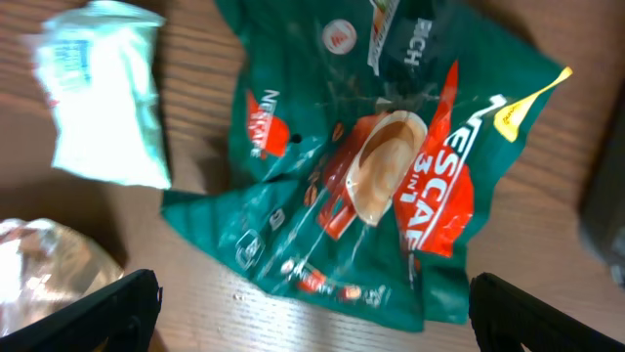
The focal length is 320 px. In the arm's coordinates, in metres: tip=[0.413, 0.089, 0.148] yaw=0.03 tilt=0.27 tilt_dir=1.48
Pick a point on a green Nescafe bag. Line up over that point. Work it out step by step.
Green Nescafe bag: pixel (394, 92)
Going straight down, the gripper lands at: (308, 215)
Gap right in the picture ≈ 0.040 m
Gap up in the picture ≈ 0.062 m
Picture right, in the arm's axes = (cos(yaw), sin(yaw)) = (cos(0.03), sin(0.03)) = (1.000, 0.030)
Picture up, in the arm's axes = (-sin(yaw), cos(yaw)) = (-0.030, 1.000)
Move = gap right × picture right + gap up × picture up = 0.040 × (1.000, 0.030) + 0.062 × (-0.030, 1.000) = (0.038, 0.063) m
Target = tip + move = (0.413, 0.089) + (0.038, 0.063) = (0.451, 0.152) m
Length of the move = √(0.038² + 0.063²) = 0.074 m
Lined up to begin with (within 0.02 m)? 0.074 ≥ 0.02, so no
